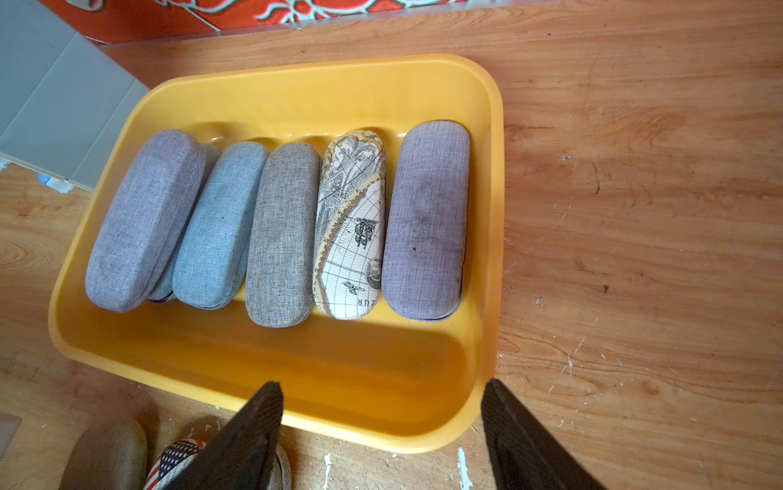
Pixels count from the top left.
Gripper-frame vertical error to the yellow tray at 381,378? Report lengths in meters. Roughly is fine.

down by 0.10 m

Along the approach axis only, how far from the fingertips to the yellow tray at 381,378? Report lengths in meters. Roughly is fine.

0.09 m

